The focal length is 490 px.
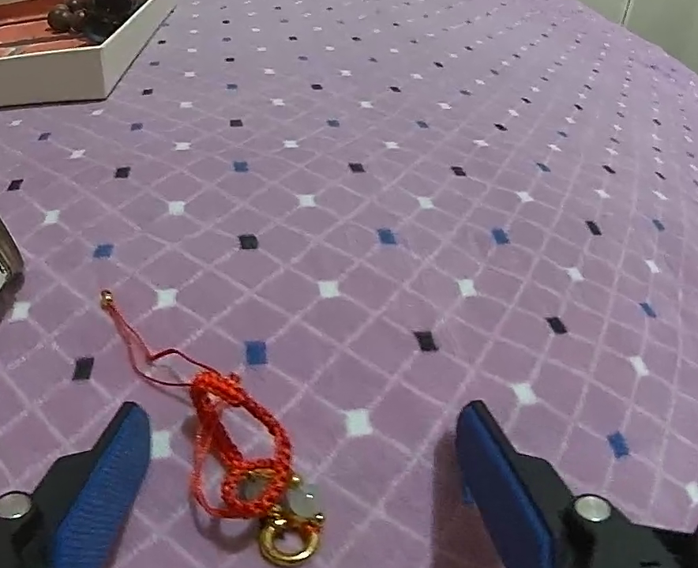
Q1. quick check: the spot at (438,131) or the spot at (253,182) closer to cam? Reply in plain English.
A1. The spot at (253,182).

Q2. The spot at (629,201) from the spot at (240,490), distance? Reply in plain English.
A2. Roughly 24.7 cm in a straight line.

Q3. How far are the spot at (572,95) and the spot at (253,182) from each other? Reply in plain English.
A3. Approximately 30.1 cm.

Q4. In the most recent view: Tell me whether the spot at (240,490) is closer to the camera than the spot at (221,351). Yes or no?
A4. Yes

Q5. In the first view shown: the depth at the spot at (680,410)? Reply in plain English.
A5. I'd estimate 14.1 cm.

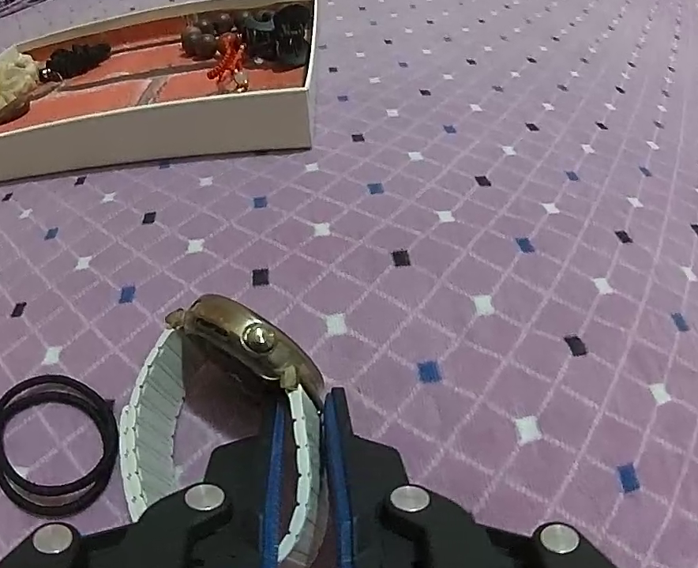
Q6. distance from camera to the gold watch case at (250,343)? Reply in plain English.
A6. Close to 11.5 cm.

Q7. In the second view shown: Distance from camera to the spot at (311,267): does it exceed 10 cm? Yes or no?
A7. Yes

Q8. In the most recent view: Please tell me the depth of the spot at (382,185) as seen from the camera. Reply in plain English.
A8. Maybe 22.2 cm.

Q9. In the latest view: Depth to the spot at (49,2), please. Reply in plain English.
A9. The spot at (49,2) sits about 73.9 cm away.

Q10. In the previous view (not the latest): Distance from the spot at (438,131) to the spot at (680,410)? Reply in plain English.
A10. My estimate is 19.1 cm.

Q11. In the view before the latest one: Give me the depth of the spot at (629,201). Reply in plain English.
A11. 24.0 cm from the camera.

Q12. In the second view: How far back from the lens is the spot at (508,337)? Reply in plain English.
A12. 15.9 cm, roughly.

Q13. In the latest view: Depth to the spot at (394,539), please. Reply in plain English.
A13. It's roughly 7.0 cm from the lens.

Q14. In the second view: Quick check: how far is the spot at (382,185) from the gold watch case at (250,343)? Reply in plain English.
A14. That's roughly 12.8 cm.

